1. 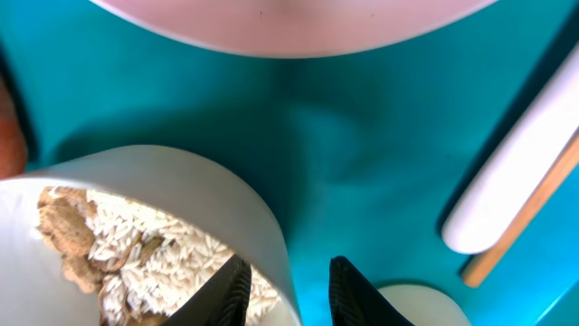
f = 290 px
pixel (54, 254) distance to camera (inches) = 5
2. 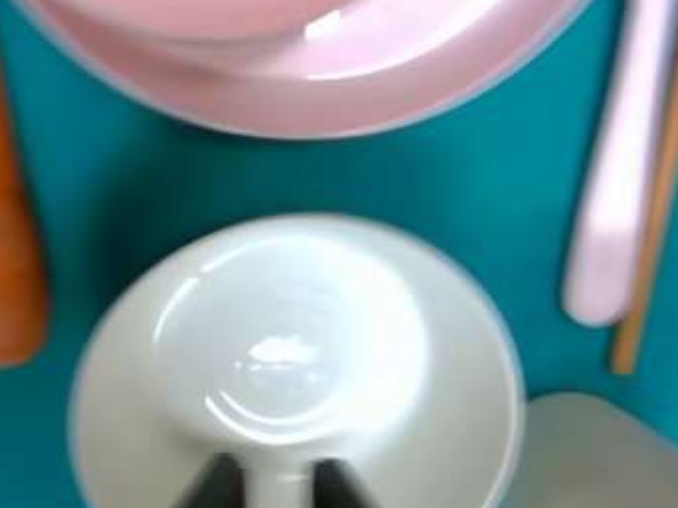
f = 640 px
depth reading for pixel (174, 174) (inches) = 8
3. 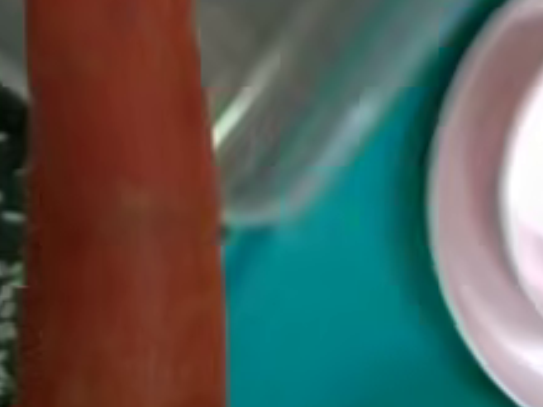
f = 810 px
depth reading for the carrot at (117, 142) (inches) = 3
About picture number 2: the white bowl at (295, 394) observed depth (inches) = 8
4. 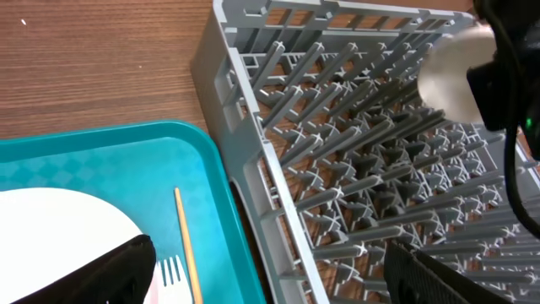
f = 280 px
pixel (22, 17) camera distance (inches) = 11
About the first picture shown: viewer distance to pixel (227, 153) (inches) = 4
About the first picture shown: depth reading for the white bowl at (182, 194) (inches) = 3
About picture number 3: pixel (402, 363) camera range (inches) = 12
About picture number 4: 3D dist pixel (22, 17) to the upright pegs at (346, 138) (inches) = 14
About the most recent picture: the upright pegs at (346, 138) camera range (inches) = 11
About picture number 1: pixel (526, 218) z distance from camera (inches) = 4
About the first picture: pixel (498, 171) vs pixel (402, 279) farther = pixel (402, 279)
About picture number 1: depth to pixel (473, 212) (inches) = 4
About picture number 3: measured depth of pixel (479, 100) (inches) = 11
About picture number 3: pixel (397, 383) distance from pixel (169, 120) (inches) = 9
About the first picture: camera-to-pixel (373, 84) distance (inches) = 4
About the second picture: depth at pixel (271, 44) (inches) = 7
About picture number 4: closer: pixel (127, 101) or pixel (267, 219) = pixel (267, 219)
